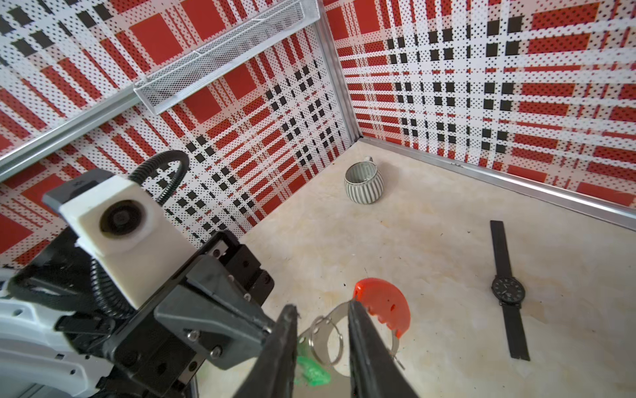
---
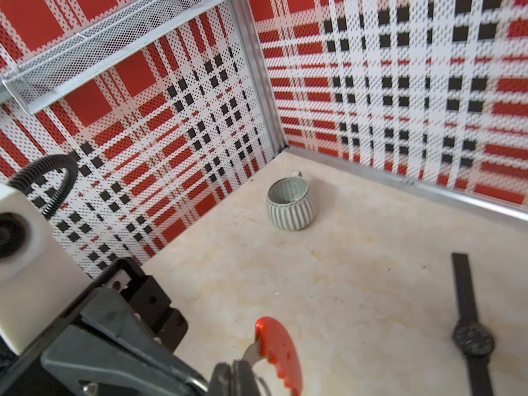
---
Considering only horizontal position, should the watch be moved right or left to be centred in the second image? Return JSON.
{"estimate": "left"}
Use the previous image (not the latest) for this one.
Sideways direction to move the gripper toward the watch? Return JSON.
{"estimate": "right"}
